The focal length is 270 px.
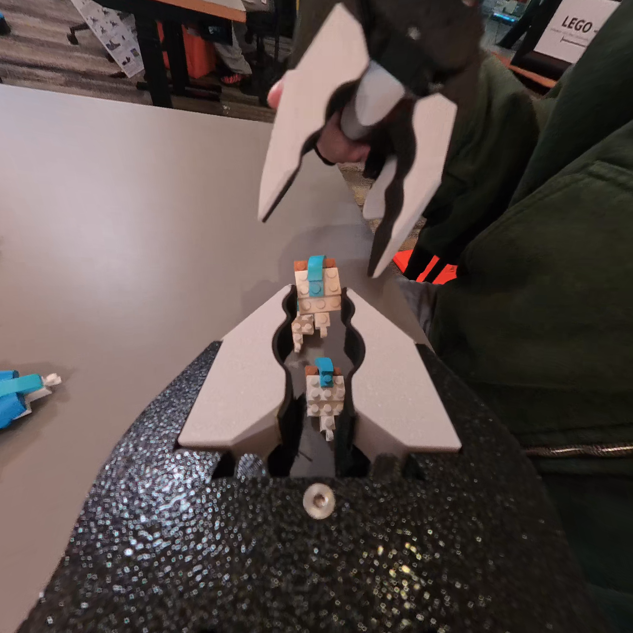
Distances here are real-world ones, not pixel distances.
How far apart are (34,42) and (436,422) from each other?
3606mm

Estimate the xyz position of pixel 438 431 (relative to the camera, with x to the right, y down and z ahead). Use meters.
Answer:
(0.030, 0.029, 0.066)

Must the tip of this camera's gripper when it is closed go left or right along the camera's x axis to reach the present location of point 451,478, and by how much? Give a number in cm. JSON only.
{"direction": "right", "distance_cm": 2.9}

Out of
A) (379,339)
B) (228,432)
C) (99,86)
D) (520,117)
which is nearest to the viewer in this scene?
(228,432)

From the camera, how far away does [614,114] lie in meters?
0.15

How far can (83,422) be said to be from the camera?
13.8 cm

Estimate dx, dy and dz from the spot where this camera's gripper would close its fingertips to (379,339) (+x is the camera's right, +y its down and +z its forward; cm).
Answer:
(2.3, 2.4, -5.6)

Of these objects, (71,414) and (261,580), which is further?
(71,414)

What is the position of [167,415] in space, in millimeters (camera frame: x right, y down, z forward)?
(-39, 26, 69)

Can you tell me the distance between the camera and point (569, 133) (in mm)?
171

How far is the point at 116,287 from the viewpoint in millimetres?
188

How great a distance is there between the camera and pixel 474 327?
19.3 cm

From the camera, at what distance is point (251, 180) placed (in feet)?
1.00

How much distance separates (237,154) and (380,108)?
0.23m

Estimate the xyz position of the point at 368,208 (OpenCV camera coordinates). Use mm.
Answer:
(37, -76, 187)

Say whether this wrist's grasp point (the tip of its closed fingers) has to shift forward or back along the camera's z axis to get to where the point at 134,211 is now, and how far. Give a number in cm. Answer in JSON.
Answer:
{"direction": "forward", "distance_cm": 8.4}

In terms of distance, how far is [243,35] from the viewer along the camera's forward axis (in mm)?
2463

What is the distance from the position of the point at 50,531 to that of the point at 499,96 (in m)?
0.38

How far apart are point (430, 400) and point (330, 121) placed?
0.609 ft

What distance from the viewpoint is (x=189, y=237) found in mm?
232

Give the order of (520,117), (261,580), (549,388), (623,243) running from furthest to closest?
(520,117)
(549,388)
(623,243)
(261,580)

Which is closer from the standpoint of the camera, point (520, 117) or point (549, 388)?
point (549, 388)

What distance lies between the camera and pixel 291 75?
0.384 ft

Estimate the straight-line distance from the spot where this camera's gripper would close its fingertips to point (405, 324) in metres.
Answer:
0.11

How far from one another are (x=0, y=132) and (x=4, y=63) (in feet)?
8.86

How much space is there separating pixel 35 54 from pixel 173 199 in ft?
10.02

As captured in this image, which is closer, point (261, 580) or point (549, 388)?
point (261, 580)
